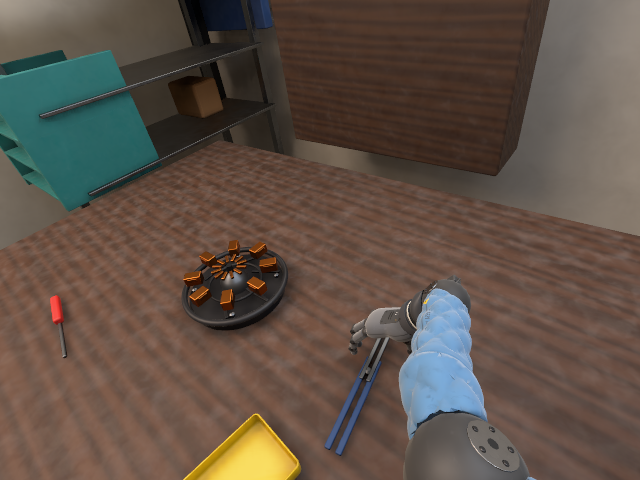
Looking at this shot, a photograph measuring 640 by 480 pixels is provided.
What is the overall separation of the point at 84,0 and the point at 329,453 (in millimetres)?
2510

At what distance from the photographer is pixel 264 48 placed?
85.07 inches

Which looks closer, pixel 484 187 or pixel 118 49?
pixel 484 187

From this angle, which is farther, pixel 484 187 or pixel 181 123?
pixel 181 123

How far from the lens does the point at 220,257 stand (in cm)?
103.9

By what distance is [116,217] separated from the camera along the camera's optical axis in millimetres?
1396

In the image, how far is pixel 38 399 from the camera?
0.787 meters

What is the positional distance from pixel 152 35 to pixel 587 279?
103.28 inches

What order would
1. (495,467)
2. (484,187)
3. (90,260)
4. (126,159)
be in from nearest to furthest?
(495,467) → (90,260) → (126,159) → (484,187)

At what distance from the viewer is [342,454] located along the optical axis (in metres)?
0.616

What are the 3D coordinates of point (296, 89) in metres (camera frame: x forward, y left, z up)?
(1.593, 0.107, 0.684)

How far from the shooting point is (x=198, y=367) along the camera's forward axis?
0.796 meters

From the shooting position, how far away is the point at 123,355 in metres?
0.851

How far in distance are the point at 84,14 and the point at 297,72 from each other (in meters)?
1.377

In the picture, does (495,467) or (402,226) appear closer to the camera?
(495,467)

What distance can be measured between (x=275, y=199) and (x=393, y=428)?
91.1cm

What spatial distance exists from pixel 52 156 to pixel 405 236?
1.393 metres

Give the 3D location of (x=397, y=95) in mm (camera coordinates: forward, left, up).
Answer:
(1306, -289, 538)

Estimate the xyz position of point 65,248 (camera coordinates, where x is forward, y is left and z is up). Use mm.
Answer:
(1267, 920, -31)

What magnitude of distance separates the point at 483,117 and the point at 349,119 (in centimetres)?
54.9

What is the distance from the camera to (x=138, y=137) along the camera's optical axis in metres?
1.617

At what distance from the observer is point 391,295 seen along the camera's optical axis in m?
0.885

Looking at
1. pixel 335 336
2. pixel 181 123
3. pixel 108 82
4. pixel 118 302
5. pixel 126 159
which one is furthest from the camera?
pixel 181 123
